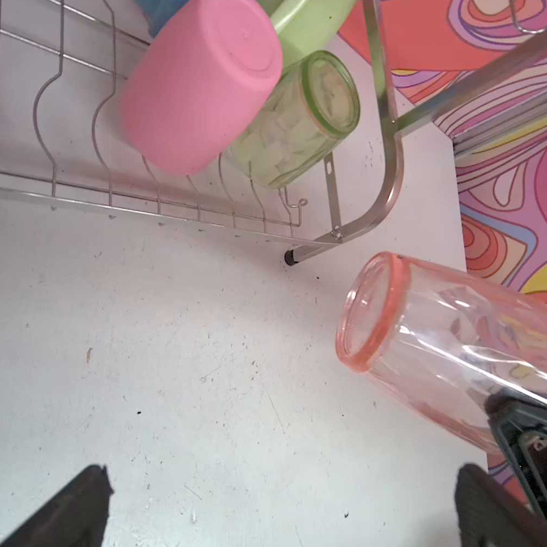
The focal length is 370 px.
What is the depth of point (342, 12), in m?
0.313
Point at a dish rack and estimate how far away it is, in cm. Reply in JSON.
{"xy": [21, 56], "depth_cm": 27.5}
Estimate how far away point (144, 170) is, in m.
0.323
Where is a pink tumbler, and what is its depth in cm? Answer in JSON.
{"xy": [203, 79], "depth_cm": 20.5}
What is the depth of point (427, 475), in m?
0.512
